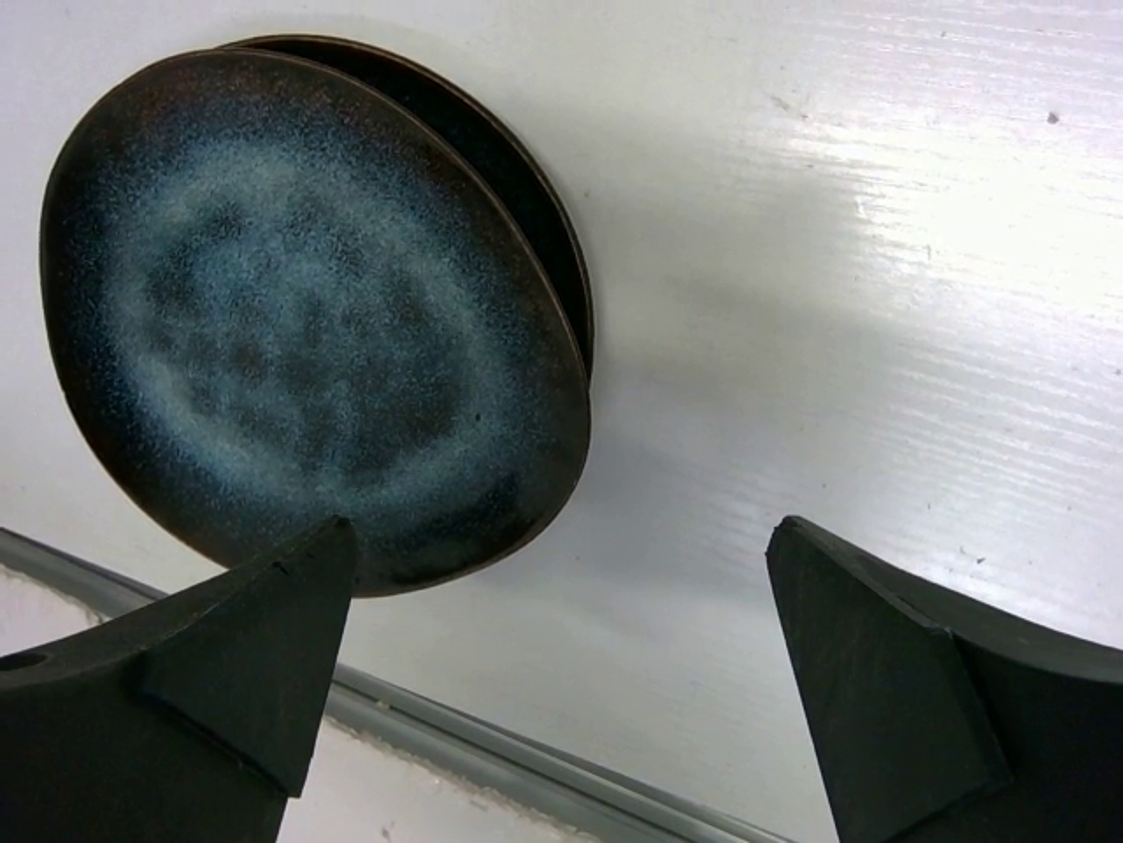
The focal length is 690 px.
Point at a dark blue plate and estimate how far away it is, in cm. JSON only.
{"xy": [306, 324], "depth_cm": 21.9}
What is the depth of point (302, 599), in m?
0.117
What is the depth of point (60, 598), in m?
0.320
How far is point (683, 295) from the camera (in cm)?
20.2
